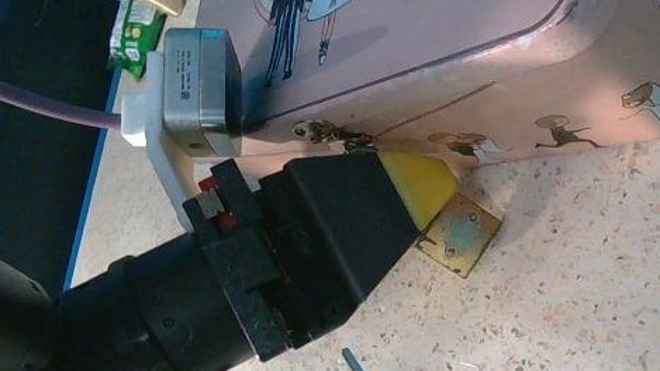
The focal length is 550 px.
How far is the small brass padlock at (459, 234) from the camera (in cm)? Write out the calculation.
Real size ≈ 3.1 cm
Edges: (439, 264), (479, 206)
Apparent size = √((479 − 439)² + (264 − 206)²) = 70 px
Distance from the camera = focal length × real size ÷ apparent size = 550 × 3.1 ÷ 70 = 24.4 cm
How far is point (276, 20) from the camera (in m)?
0.241
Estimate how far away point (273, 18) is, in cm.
24.4
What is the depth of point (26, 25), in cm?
68.0
